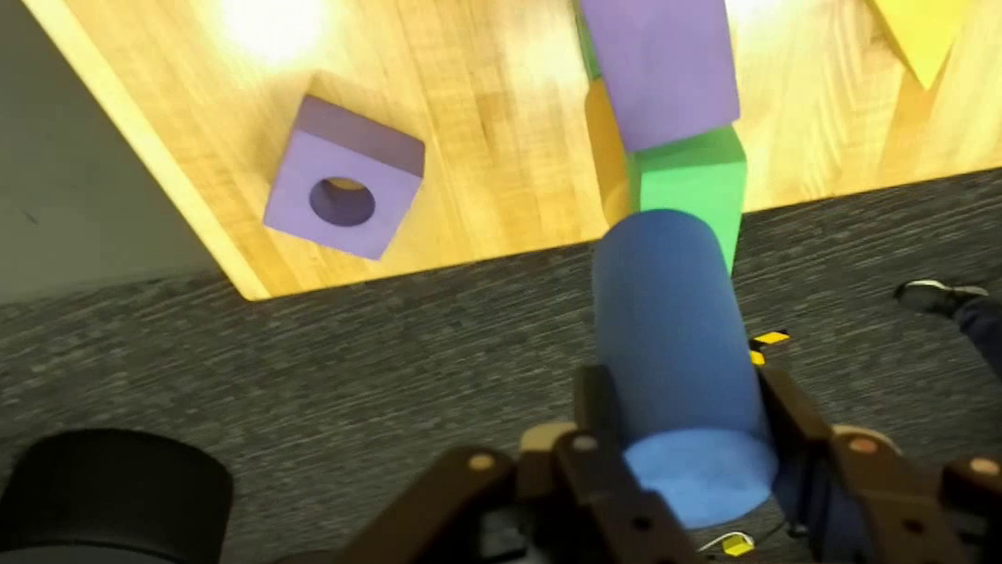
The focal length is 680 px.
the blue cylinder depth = 16.0 centimeters
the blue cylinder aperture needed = 3.4 centimeters
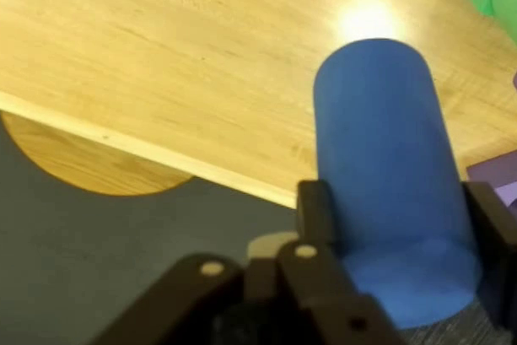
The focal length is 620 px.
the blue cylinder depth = 16.3 centimeters
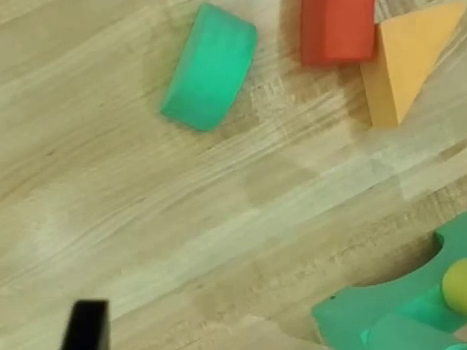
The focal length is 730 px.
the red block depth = 47.9 centimeters
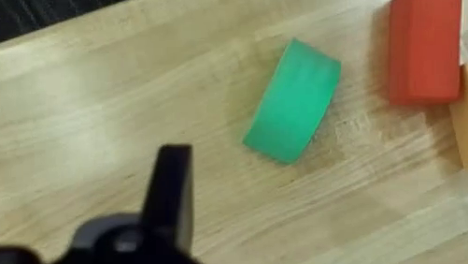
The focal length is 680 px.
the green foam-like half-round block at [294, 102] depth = 43.6 centimeters
